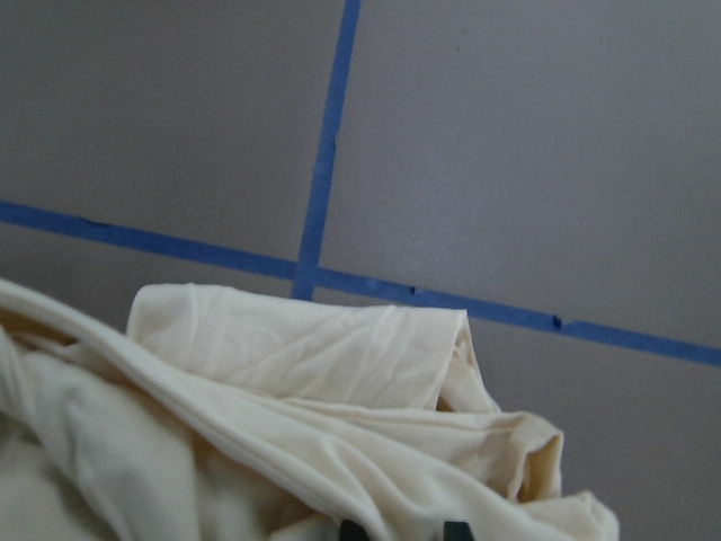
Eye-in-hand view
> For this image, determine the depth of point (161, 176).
I'd say 25.1 cm.
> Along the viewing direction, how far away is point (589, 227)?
Estimated at 29.8 cm.
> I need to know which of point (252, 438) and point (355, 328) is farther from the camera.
Point (355, 328) is the more distant one.
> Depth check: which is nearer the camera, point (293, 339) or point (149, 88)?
It's point (293, 339).
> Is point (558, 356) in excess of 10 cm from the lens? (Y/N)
Y
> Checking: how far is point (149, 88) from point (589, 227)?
Straight line: 25.3 cm.
